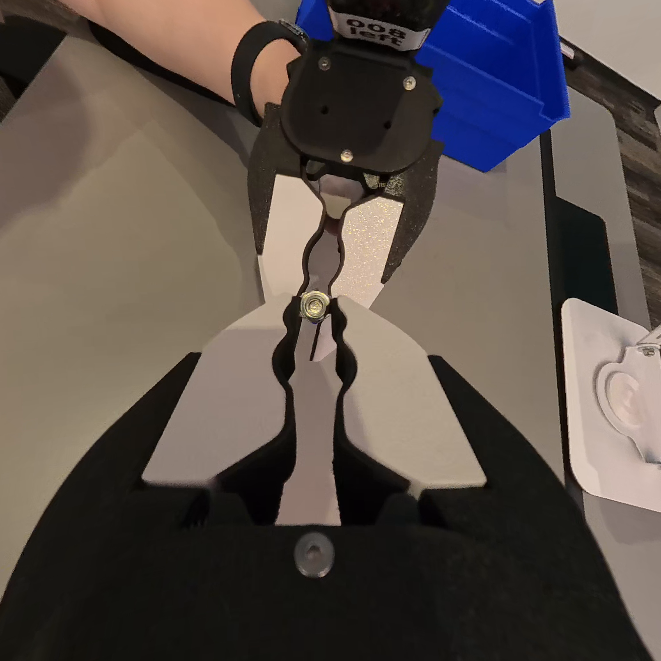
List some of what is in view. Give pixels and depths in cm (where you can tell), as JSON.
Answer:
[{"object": "nut", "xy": [314, 306], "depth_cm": 14.4}, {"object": "white stand", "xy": [622, 408], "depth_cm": 39.2}, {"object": "bin", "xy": [490, 71]}]

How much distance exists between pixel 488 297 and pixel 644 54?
3311 millimetres

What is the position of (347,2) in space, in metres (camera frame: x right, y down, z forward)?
(0.005, -0.109, 0.108)

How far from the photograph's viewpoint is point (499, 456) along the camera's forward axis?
70mm

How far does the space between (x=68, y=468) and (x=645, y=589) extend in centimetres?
52.8

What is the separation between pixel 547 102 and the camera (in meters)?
0.379

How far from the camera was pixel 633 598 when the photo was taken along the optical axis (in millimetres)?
339

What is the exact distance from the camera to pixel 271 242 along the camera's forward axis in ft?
0.540

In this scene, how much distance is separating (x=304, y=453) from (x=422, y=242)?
257 millimetres

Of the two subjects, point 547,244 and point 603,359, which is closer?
point 603,359

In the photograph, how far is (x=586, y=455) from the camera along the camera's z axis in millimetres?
364

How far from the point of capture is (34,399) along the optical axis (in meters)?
0.214

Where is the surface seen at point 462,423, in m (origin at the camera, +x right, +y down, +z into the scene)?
(0.030, 0.021, 0.076)

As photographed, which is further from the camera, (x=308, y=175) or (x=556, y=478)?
(x=308, y=175)

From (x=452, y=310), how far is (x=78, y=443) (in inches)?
13.66

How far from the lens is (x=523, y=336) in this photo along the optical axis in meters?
0.386

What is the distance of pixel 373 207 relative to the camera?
0.163 metres

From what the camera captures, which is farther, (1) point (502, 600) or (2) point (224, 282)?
(2) point (224, 282)
